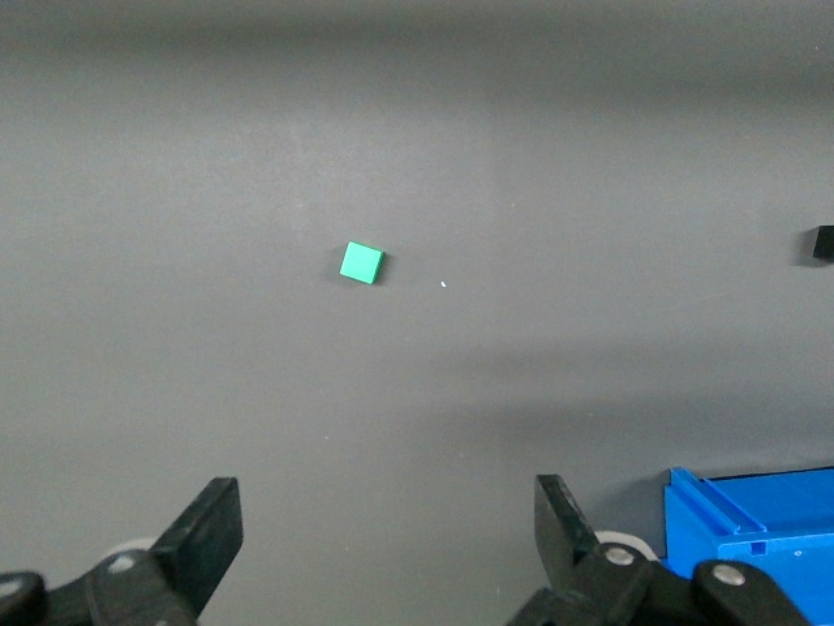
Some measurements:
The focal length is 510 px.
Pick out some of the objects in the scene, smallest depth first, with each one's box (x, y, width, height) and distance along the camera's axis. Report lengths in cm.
blue plastic bin: [665, 468, 169, 158], 48.4 cm
green cube: [340, 241, 44, 43], 53.4 cm

